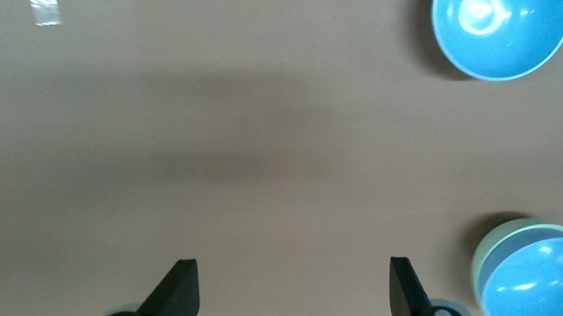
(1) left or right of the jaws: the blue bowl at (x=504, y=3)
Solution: right
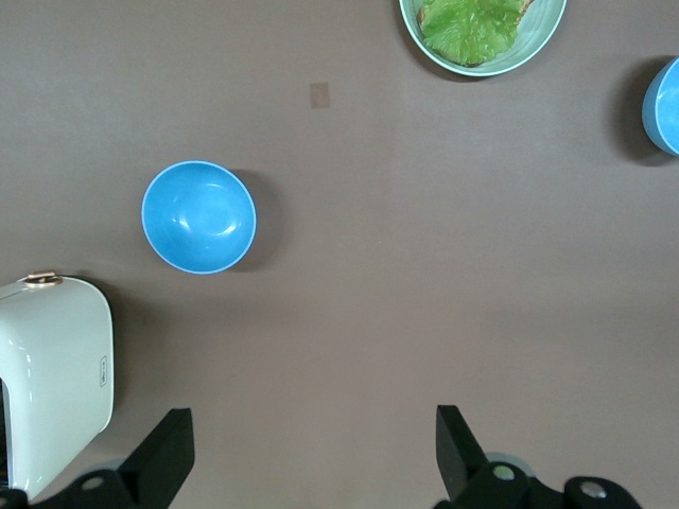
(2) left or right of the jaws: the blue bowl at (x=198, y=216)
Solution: left
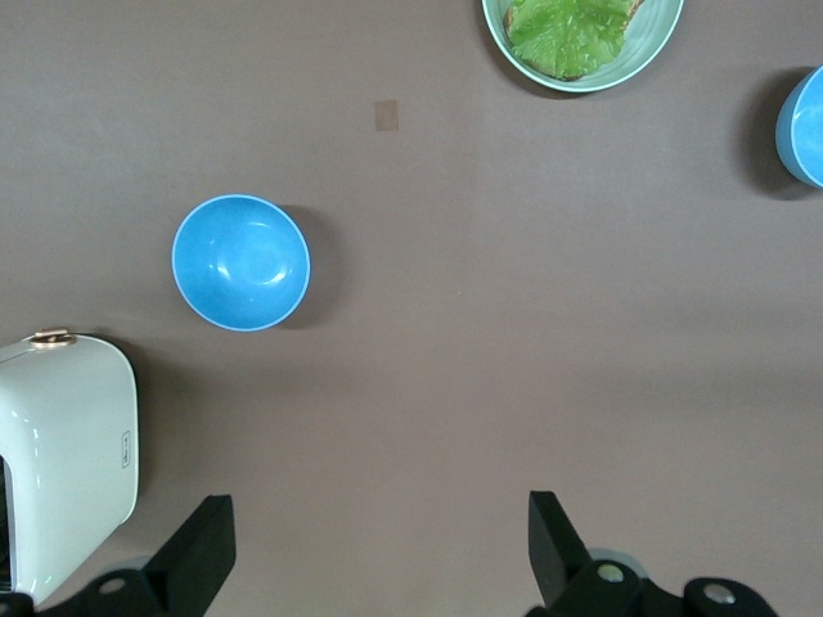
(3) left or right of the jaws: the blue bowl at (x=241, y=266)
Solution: left
